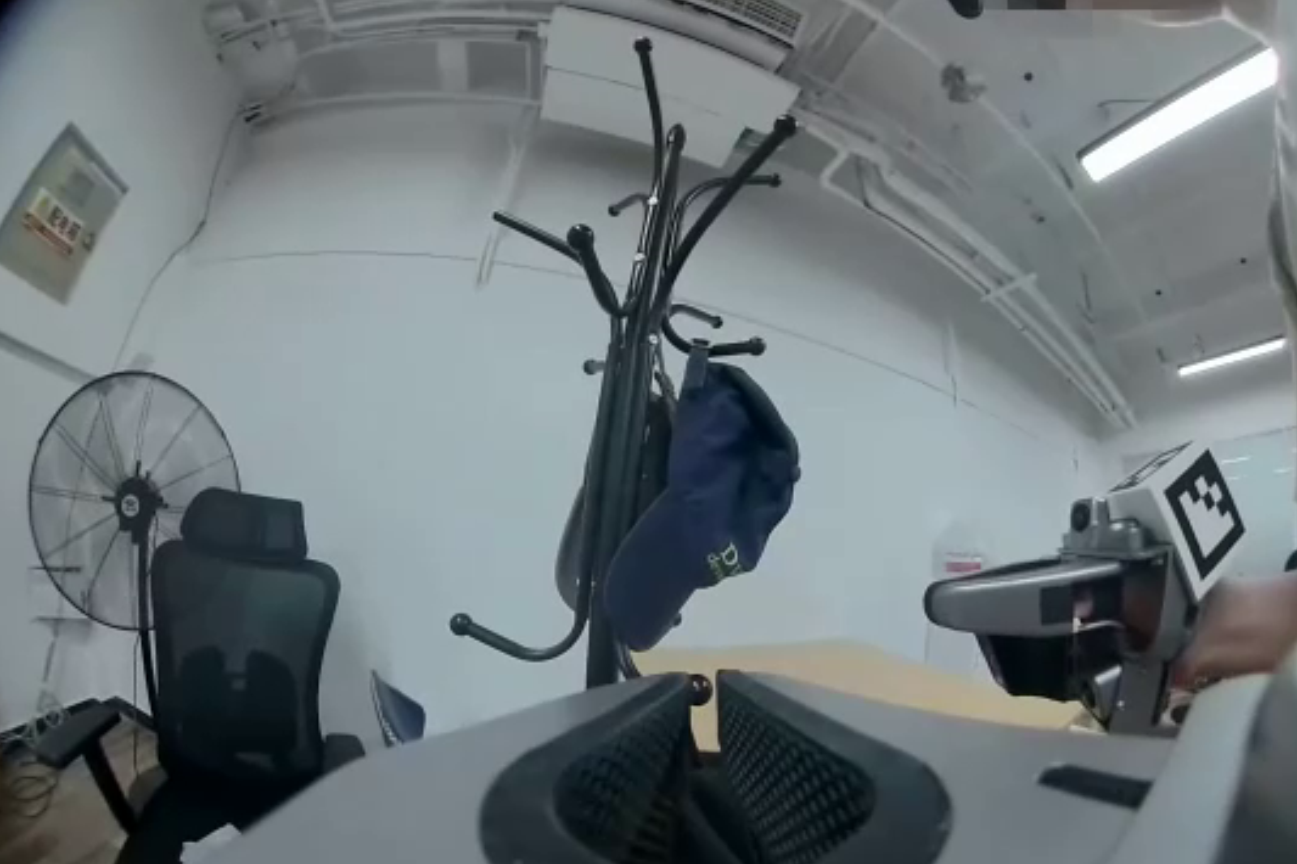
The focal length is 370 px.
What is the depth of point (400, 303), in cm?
106.3
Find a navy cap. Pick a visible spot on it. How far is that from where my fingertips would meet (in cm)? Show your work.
Where the fingertips would meet: pixel (717, 649), depth ≈ 11.0 cm
Navy cap: pixel (702, 534), depth ≈ 30.1 cm
Ahead = object depth − fingertip depth = 30.1 − 11.0 = 19.1 cm
Right of the fingertips ≈ 0.0 cm
Down from the fingertips ≈ -0.9 cm
Distance = √(ahead² + right² + down²) = √(19.1² + 0.0² + (-0.9)²) = 19.1 cm
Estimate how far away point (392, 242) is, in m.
1.065
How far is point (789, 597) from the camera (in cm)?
139.1
